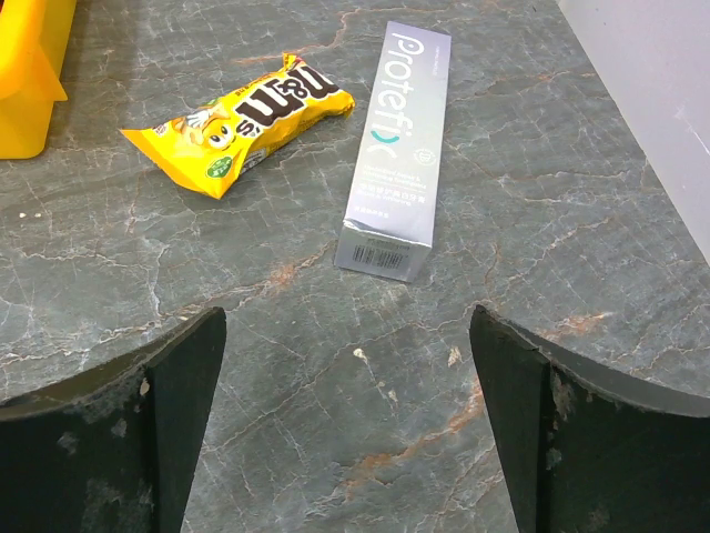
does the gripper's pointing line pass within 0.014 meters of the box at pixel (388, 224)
No

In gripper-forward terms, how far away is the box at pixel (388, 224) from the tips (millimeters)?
About 63 millimeters

